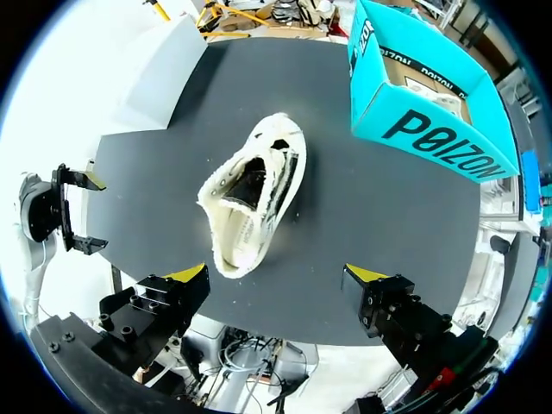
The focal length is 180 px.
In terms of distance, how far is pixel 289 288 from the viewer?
29.0 centimetres

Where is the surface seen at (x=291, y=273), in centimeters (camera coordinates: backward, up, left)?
(-29.1, -11.6, -2.4)

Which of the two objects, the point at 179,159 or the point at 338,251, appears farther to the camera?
the point at 179,159

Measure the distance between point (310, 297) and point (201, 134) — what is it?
371 millimetres

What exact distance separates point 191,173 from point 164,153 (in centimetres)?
9.7

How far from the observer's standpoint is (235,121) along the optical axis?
31.7cm

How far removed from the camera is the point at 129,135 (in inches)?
14.03

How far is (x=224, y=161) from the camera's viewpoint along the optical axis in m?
0.32

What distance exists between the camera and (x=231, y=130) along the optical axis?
317mm

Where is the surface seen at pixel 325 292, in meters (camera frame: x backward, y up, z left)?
(-0.283, -0.153, -0.085)

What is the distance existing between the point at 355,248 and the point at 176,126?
43.9 centimetres

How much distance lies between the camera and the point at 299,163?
26.5 centimetres

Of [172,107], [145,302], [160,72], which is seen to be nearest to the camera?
[145,302]

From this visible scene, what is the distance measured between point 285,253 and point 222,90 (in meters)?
0.35

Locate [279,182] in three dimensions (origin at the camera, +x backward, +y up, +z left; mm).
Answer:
(-238, 29, -3)

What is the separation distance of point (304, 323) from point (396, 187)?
29.9 centimetres

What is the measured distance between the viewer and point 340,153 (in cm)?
29.0

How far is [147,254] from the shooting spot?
330mm

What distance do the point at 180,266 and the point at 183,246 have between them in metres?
0.05

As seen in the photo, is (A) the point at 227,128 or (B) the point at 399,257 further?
(A) the point at 227,128

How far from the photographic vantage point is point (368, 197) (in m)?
0.28

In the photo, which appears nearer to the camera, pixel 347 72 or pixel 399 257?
pixel 399 257

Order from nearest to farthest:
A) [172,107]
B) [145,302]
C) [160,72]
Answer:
1. [145,302]
2. [160,72]
3. [172,107]
